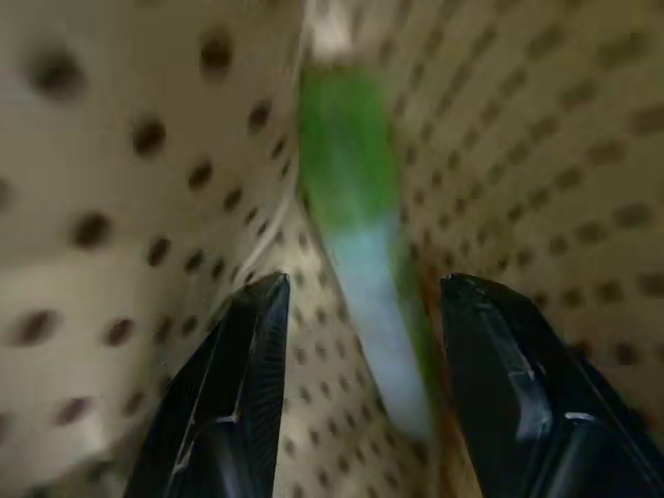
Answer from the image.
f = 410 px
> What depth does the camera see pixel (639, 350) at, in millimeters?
77 mm
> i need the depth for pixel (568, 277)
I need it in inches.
3.1 in
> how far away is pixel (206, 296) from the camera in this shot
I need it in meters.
0.074 m
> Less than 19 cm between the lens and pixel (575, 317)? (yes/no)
yes
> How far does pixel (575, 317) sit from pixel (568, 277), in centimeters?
1.1 cm
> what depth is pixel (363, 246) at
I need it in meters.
0.116 m
